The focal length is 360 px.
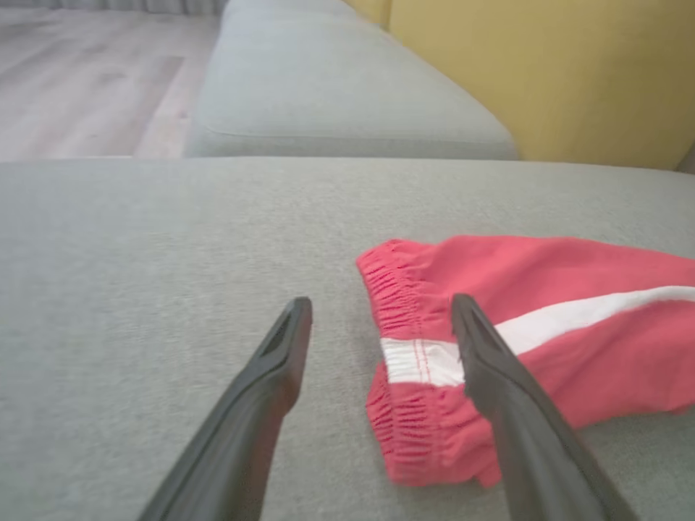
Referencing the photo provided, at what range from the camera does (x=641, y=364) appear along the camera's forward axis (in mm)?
145

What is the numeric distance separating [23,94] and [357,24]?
1.325 m

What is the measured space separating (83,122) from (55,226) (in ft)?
4.339

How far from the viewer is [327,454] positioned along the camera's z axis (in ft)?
0.508

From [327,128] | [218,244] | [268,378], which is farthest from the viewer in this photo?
[327,128]

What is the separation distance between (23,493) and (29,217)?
8.33 inches

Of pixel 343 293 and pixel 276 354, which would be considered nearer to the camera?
pixel 276 354

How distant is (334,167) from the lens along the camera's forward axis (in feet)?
1.215

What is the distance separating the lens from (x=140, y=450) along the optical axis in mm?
153

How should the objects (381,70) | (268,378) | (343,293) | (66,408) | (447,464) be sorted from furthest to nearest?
(381,70), (343,293), (66,408), (447,464), (268,378)

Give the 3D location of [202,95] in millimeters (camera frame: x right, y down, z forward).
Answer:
(-241, -276, 619)

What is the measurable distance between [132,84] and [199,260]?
178.8 cm

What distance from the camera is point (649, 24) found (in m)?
0.454

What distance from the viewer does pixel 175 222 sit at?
27.3 centimetres

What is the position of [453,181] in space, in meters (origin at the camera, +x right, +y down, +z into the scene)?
(0.109, -0.082, 0.359)

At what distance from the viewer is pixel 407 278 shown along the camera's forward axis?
163 mm

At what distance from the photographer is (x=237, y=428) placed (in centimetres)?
6.5

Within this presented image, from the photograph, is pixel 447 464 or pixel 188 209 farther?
pixel 188 209

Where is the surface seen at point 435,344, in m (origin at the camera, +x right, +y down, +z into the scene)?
(0.037, 0.035, 0.145)

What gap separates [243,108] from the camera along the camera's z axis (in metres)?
0.545

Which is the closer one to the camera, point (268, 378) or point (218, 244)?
point (268, 378)

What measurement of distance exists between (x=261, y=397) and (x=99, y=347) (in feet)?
0.529

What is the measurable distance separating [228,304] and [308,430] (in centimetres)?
9.0
